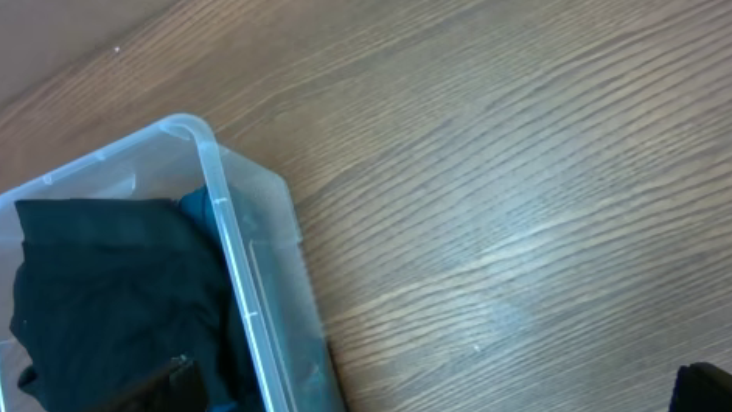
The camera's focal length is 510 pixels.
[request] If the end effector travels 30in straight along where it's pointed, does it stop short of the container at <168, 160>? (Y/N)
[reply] N
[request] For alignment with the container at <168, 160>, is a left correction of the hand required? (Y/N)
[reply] Y
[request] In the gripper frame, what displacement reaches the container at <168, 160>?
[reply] left by 8.4in, then down by 2.4in, then forward by 11.7in
